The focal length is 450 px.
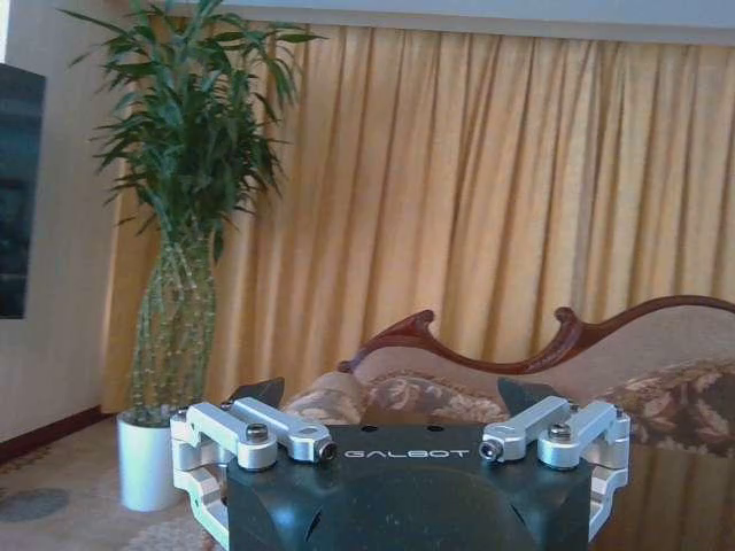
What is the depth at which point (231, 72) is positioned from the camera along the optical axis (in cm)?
192.2

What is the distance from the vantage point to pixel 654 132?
2331 millimetres

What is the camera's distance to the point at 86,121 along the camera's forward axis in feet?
7.505

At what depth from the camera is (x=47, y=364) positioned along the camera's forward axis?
2.216 m

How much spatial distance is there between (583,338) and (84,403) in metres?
2.575

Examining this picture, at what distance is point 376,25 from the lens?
95.89 inches

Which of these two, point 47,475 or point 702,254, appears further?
point 702,254

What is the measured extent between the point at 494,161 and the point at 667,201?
913 mm

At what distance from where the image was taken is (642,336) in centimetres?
177.9

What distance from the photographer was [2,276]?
1.701m

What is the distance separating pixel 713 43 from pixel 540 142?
3.197 feet

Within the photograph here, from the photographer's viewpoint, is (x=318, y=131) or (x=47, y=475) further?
(x=318, y=131)

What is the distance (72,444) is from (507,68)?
296.4 centimetres

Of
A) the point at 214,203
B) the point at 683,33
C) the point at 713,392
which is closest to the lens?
the point at 713,392

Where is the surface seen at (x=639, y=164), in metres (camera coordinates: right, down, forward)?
(1.393, -0.605, 2.323)

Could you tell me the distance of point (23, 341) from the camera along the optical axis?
6.801ft

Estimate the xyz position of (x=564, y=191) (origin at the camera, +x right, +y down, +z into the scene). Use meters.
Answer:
(1.011, -0.470, 2.342)

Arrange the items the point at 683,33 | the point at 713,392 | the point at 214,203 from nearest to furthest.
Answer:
the point at 713,392 < the point at 214,203 < the point at 683,33

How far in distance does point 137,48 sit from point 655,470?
7.168ft

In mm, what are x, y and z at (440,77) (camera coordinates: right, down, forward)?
(381, -1099, 2426)

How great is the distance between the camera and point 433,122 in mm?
2433

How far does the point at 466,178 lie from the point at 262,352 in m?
1.454

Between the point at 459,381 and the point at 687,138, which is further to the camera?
the point at 687,138
